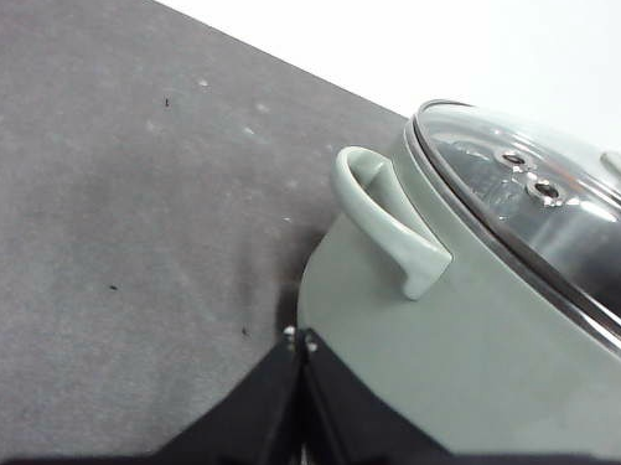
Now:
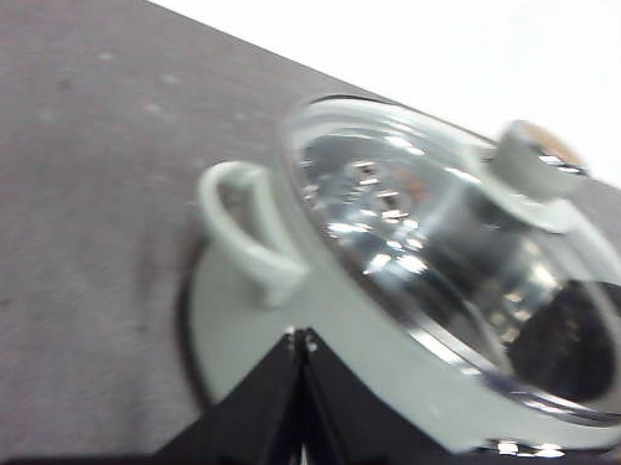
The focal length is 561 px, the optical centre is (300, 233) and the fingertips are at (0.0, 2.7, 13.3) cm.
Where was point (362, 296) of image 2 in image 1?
[531, 282]
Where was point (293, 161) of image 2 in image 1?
[429, 147]
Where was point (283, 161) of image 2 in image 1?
[416, 148]
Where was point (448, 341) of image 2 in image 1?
out of view
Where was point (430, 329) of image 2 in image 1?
[604, 321]
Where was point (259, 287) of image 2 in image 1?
[402, 270]
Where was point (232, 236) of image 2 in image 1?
[374, 210]
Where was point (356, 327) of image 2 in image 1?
[516, 319]
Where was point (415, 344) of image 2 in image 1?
[592, 335]
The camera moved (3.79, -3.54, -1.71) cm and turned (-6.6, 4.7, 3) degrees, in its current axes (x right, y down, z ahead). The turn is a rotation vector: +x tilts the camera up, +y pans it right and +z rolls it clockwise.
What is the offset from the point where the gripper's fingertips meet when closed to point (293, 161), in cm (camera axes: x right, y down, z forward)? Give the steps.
Match in image 1: (429, 147)
Lens distortion: small
With the camera's turn undone = (429, 147) rotated by (6.6, -4.7, -3) degrees = (378, 76)
Parallax in x = 378 - 293 = 85 px
Pixels from centre = 378 - 300 = 78 px
Depth = (focal length × move right - pixels from centre × move ahead) / parallax = (561 × 3.79 - 78 × (-1.71)) / 85 = (2126.19 - (-133.38)) / 85 = 2259.57 / 85 = 26.6 cm
Right of the camera = (x - centre x) × depth / focal length = (293 - 300) × 26.6 / 561 = -0.3 cm
Down from the camera = (y - centre y) × depth / focal length = (161 - 233) × 26.6 / 561 = -3.4 cm
From the fingertips = (right, down, depth) - fingertips = (-0.3, -3.4, 26.6) - (0.0, 2.7, 13.3) = (-0.3, -6.1, 13.3) cm
If I closed now, would that point be between the fingertips? no
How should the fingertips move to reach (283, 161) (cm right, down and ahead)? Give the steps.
Match in image 1: (416, 148)
Lens distortion: small
With the camera's turn undone = (416, 148) rotated by (6.6, -4.7, -3) degrees = (365, 77)
Parallax in y = 77 - 161 = -84 px
Pixels from centre = 77 - 233 = -156 px
Depth = (focal length × move down - pixels from centre × move ahead) / parallax = (561 × (-3.54) - (-156) × (-1.71)) / (-84) = (-1985.94 - 266.76) / (-84) = -2252.7 / (-84) = 26.8 cm
Right of the camera = (x - centre x) × depth / focal length = (283 - 300) × 26.8 / 561 = -0.8 cm
Down from the camera = (y - centre y) × depth / focal length = (161 - 233) × 26.8 / 561 = -3.4 cm
From the fingertips = (right, down, depth) - fingertips = (-0.8, -3.4, 26.8) - (0.0, 2.7, 13.3) = (-0.8, -6.1, 13.5) cm
If I closed now, would that point be between the fingertips? no
